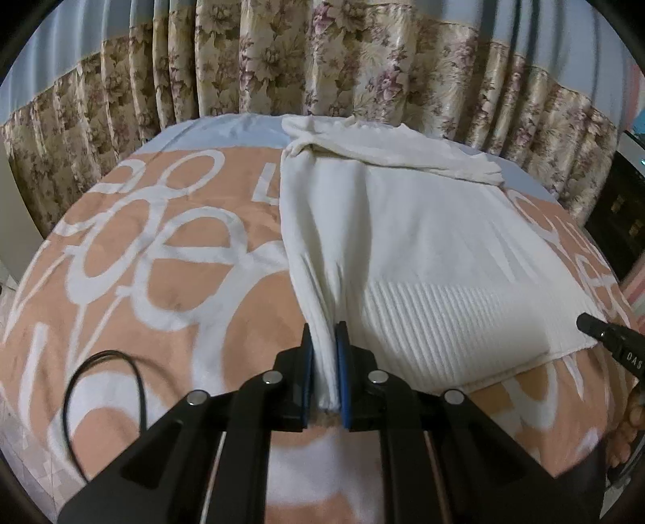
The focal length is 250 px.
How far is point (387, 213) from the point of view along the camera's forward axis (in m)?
0.244

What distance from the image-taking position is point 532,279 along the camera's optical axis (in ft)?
0.666

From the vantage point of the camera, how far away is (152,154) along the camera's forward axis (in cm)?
34.9

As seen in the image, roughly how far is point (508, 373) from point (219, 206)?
318 mm

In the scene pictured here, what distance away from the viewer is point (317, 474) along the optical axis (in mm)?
98

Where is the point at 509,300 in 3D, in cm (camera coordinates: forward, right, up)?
(17.6, 16.9, -3.3)

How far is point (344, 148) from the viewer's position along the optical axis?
339 mm

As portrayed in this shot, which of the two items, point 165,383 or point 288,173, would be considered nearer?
point 165,383

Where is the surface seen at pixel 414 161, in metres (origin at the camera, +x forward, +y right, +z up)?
(0.346, 0.143, 0.162)

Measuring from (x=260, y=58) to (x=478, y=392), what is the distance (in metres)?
0.838

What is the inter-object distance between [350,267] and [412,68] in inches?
29.76

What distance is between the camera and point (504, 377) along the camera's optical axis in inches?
5.43

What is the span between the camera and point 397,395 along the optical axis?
6.8cm

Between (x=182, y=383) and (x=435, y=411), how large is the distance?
140 mm

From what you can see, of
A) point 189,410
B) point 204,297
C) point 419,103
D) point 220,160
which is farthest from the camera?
point 419,103

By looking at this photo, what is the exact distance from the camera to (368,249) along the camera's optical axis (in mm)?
202

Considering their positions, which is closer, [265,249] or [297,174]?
[265,249]

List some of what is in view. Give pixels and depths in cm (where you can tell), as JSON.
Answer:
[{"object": "orange-and-white blanket", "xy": [133, 274], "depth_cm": 17.6}, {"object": "white knitted garment", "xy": [423, 250], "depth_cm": 21.1}, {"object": "black cable", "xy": [142, 393]}]
